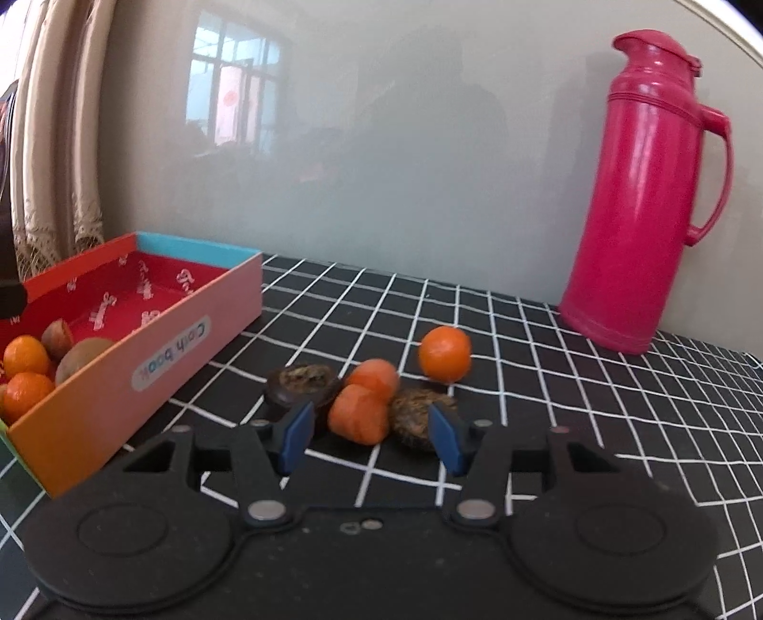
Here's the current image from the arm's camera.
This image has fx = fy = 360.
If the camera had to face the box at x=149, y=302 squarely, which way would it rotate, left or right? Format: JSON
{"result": "left"}
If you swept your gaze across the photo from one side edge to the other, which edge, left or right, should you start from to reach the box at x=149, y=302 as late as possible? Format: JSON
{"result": "right"}
